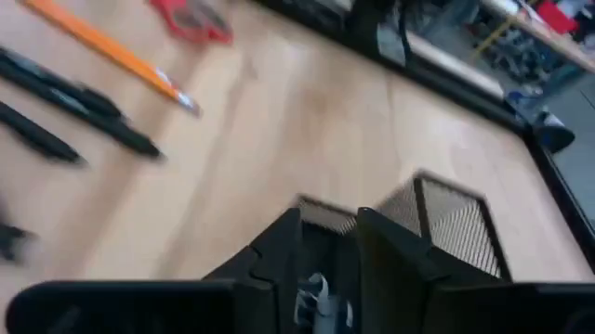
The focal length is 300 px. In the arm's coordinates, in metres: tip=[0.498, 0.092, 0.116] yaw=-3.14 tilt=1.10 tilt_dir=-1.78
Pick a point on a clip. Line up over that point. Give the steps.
Clip: pixel (324, 318)
Going straight down, the gripper lands at: (246, 305)
Error right in the image ≈ 0.044 m
Error up in the image ≈ -0.008 m
Image right, in the arm's axes = (cos(yaw), sin(yaw)) = (cos(-3.14), sin(-3.14)) = (-1.000, -0.002)
Image up, in the arm's axes = (-sin(yaw), cos(yaw)) = (0.002, -1.000)
Move = error right × image right + error up × image up = 0.044 × (-1.000, -0.002) + (-0.008) × (0.002, -1.000) = (-0.044, 0.008) m
Target = tip + move = (0.498, 0.092) + (-0.044, 0.008) = (0.454, 0.100) m
Distance to move = √((-0.044)² + 0.008²) = 0.045 m
Already lined up (within 0.02 m)? 0.045 ≥ 0.02, so no
